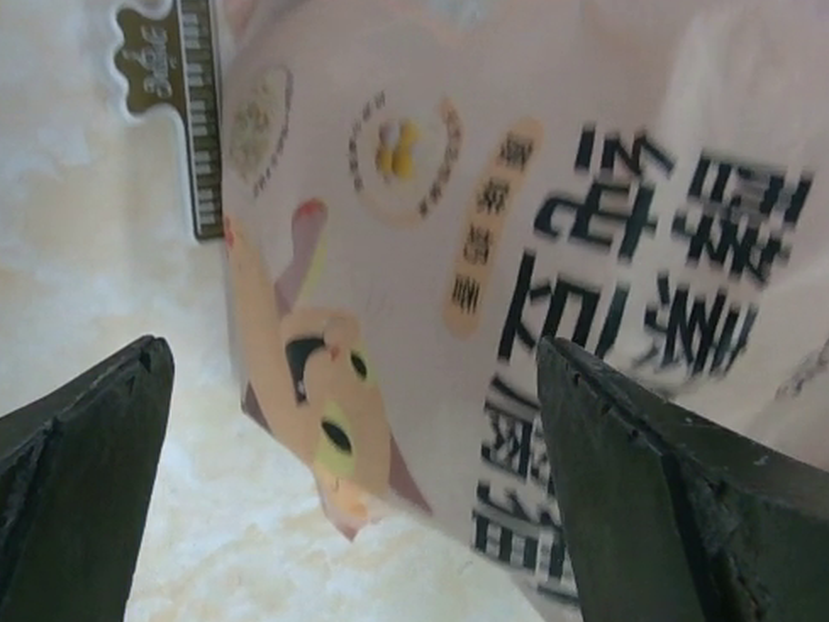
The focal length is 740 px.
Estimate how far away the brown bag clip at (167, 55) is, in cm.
30.0
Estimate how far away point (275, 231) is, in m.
0.224
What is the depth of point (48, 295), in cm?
29.8
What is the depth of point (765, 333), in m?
0.136
